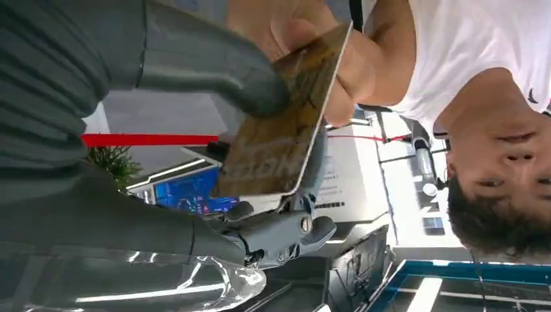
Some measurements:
Please report the distance between the lens and the surface at <342, 179>.
(A) 1.13 m (B) 2.49 m (C) 5.47 m
C
I need the actual distance from the surface at <342, 194> to the surface at <342, 179>, not the on-screen one.
(A) 0.30 m (B) 0.98 m (C) 1.77 m (D) 0.55 m
A
Distance, the surface at <347, 205> to the surface at <353, 170>?
(A) 0.98 m (B) 1.41 m (C) 0.69 m
C
Tell me if the surface at <347, 205> is nearer to the camera than 3 m.
(A) No (B) Yes
A
Can you tell how far the surface at <353, 170> is from the camera?
(A) 5.36 m (B) 11.29 m
A
Tell me how far into the scene the surface at <342, 194> sits, measured from the camera.
(A) 3.43 m (B) 5.46 m
B
